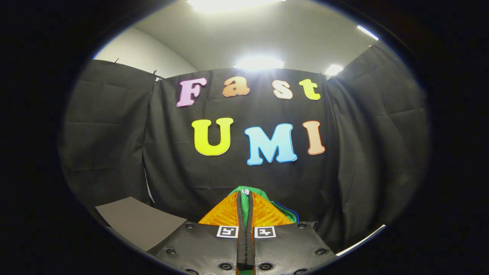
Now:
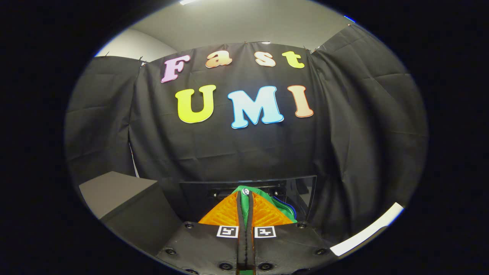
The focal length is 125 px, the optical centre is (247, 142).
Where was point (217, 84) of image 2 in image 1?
[234, 118]
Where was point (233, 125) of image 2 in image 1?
[249, 162]
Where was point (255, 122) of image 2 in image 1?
[270, 160]
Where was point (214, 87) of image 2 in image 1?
[231, 120]
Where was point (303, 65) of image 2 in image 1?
[319, 95]
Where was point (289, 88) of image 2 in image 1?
[304, 124]
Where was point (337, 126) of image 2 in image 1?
[345, 162]
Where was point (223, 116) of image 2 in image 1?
[239, 152]
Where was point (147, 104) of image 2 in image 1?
[162, 129]
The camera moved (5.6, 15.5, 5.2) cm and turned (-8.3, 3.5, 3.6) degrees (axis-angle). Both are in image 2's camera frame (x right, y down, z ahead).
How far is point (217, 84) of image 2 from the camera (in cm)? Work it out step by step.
In image 1: (234, 118)
Lens distortion: too large to triangulate
Estimated depth ≈ 82.4 cm
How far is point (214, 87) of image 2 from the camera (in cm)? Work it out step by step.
In image 1: (231, 120)
Lens distortion: too large to triangulate
Estimated depth ≈ 81.6 cm
